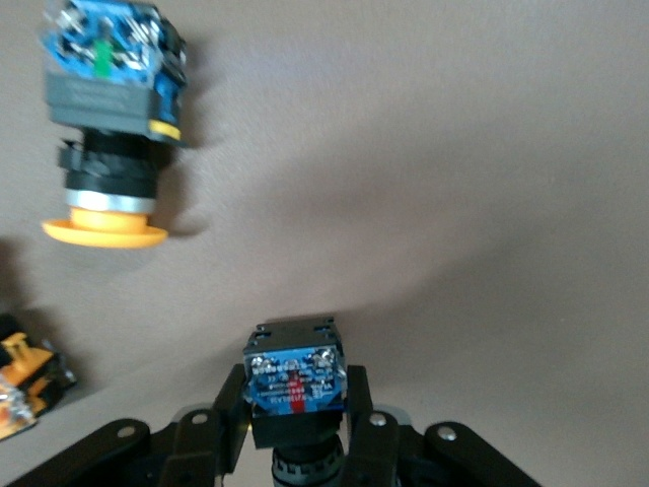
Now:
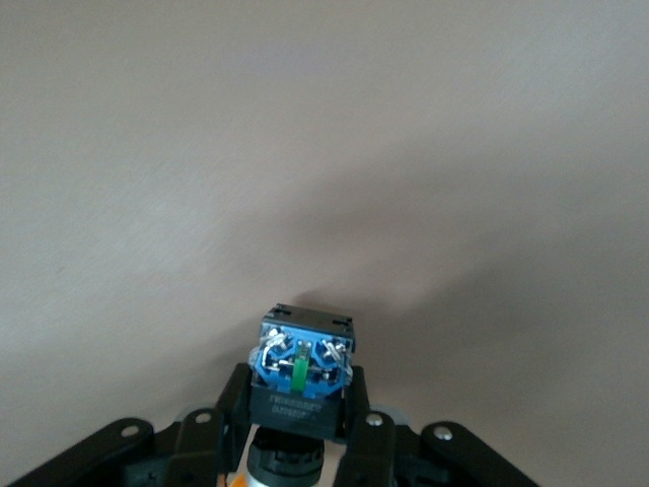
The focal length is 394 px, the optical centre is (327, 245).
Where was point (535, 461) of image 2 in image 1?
[522, 147]
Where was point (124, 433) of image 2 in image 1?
on the gripper
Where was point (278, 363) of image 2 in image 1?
moved
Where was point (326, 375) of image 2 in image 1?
moved
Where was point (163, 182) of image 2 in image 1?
out of view
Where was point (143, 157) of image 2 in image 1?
out of view
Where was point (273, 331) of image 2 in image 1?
moved
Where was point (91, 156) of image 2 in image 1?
out of view
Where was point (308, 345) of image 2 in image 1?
moved
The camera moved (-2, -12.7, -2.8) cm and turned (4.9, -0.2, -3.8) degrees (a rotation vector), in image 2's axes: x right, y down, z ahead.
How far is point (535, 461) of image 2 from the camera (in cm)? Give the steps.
Match in image 1: (522, 147)
Lens distortion: small
With the camera's turn undone = (522, 147) rotated by (-4.9, 0.2, 3.8) degrees = (525, 195)
Disparity in y = 195 - 461 = -266 px
Pixels from centre = 195 - 245 = -50 px
Depth = (focal length * move down - pixels from centre * move ahead) / disparity = (394 * (-12.7) - (-50) * (-2.8)) / (-266) = (-5003.8 - 140) / (-266) = -5143.8 / (-266) = 19.3 cm
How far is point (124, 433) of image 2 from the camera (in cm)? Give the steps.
Match in image 1: it moves with the camera, so can't triangulate
Depth by eye: about 10.7 cm
